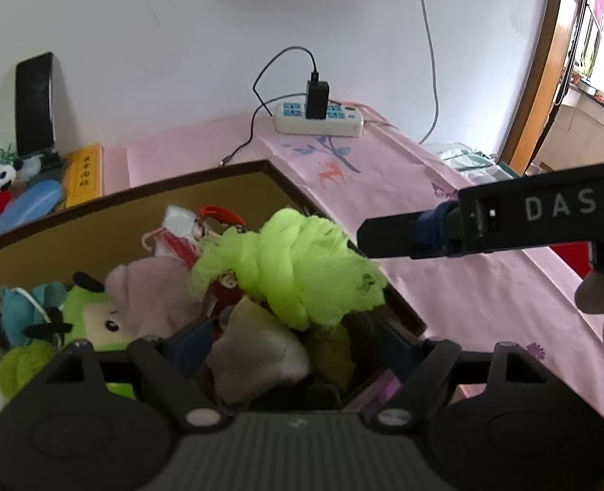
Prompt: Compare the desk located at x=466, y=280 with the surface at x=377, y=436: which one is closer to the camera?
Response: The surface at x=377, y=436.

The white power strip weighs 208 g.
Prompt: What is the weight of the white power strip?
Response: 208 g

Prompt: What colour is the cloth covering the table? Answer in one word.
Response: Pink

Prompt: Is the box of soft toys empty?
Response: No, it has many items in it.

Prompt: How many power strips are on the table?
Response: Just one

